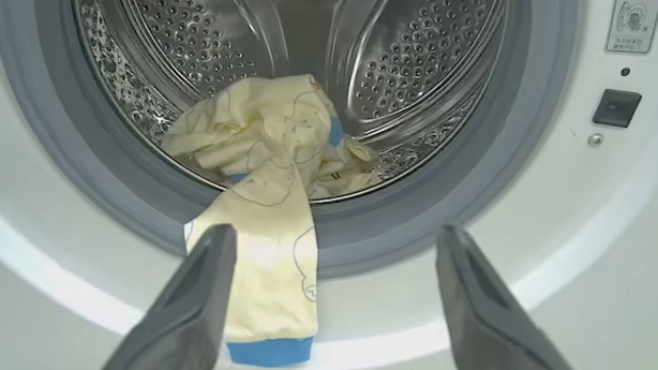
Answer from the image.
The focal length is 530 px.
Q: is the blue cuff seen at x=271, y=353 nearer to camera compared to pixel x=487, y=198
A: No.
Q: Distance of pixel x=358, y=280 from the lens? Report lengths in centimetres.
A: ~40.3 centimetres.
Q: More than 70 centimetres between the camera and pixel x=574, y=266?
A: No.
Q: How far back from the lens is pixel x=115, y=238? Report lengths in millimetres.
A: ~387 millimetres.
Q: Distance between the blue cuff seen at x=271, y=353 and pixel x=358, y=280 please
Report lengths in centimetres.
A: ~9.2 centimetres.
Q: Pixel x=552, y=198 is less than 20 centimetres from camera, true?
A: No.
